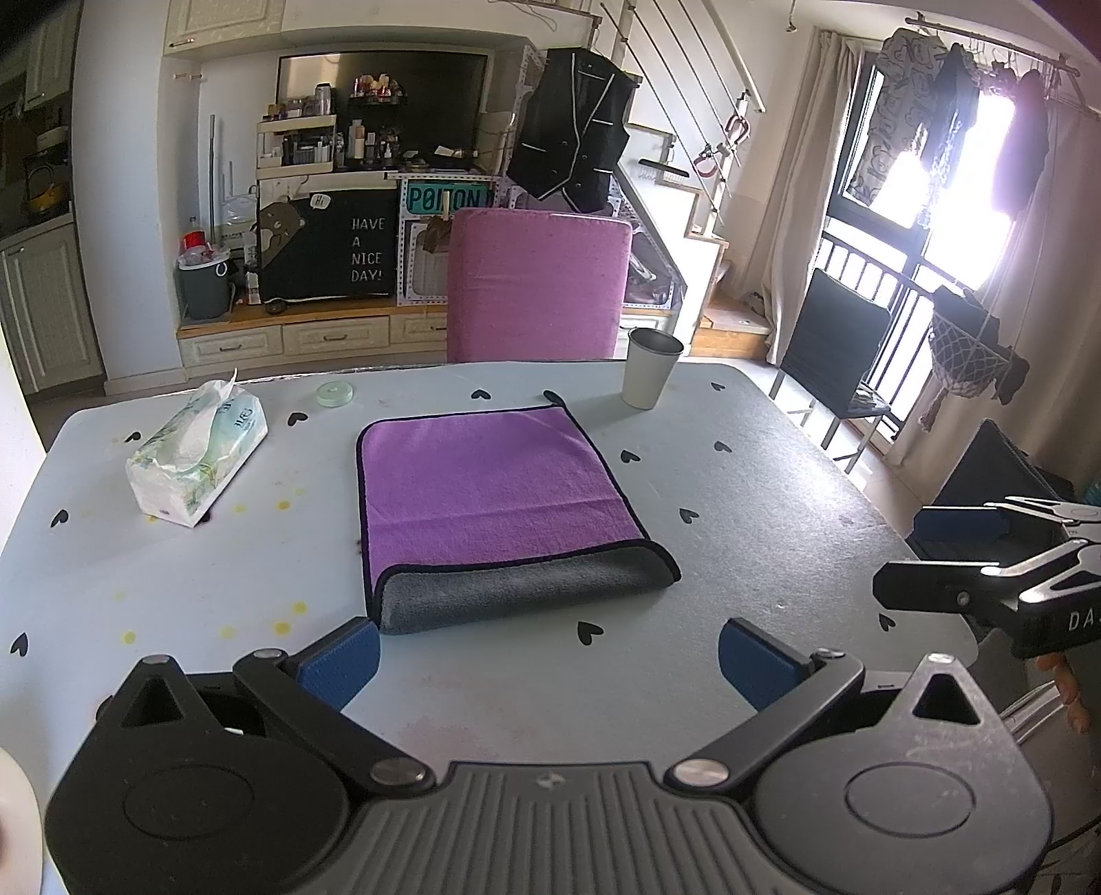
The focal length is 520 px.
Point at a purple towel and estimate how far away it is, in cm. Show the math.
Location: (488, 488)
Endpoints: (360, 533), (620, 489)
Size in pixels = √((620 − 360)² + (533 − 489)²) = 264 px
Actual size ≈ 29.7 cm
Distance from the camera = focal length × actual size ÷ size in pixels = 520 × 29.7 ÷ 264 = 58.5 cm
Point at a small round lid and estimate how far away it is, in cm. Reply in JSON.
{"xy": [335, 392], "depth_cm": 66.0}
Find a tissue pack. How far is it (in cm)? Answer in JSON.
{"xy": [195, 461], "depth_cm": 44.2}
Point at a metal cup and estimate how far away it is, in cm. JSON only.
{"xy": [651, 370], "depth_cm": 70.7}
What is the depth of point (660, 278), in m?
2.391
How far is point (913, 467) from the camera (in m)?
2.179
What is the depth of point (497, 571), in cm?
47.5
